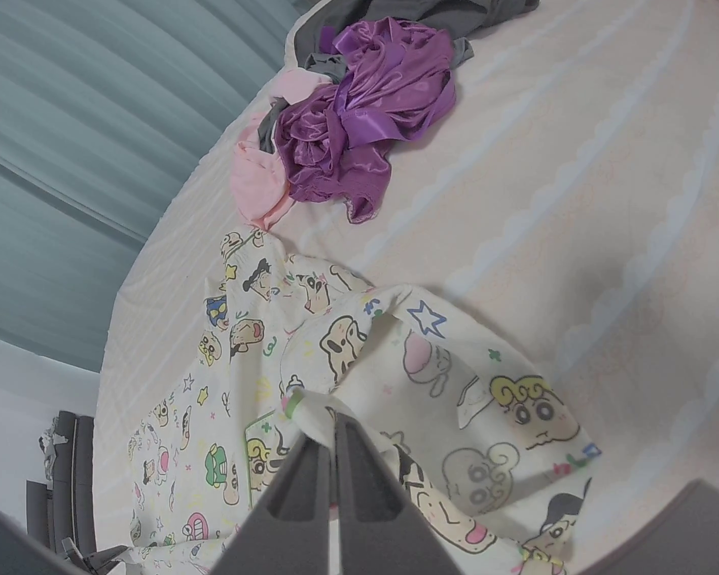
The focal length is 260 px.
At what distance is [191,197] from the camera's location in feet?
2.428

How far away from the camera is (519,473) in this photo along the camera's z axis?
11.2cm

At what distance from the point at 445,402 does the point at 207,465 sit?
10.06 inches

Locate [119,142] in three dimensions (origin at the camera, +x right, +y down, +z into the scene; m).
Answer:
(-1.203, -0.753, 0.889)

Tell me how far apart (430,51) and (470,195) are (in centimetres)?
18.3

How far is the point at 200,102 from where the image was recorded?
0.988m

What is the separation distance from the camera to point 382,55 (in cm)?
22.2

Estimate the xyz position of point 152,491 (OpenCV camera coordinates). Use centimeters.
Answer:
(-30.4, 31.9, 26.2)

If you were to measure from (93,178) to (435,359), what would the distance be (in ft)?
5.775

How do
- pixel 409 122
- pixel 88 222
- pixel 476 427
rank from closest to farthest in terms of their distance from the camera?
1. pixel 476 427
2. pixel 409 122
3. pixel 88 222

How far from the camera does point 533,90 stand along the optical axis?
18.8 centimetres

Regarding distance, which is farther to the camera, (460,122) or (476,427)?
(460,122)

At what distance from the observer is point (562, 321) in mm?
131

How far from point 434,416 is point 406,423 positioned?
0.057 feet

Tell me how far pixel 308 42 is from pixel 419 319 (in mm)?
459

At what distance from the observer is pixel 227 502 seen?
7.13 inches

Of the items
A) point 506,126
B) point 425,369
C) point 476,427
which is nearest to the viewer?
point 476,427

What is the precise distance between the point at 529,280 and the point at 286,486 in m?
0.164

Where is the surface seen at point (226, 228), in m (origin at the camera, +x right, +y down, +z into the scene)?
(-0.236, -0.106, 0.428)

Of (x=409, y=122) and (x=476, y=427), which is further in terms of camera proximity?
(x=409, y=122)

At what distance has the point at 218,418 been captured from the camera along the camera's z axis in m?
0.237

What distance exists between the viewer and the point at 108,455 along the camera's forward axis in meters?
0.442

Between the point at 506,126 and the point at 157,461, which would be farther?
the point at 157,461
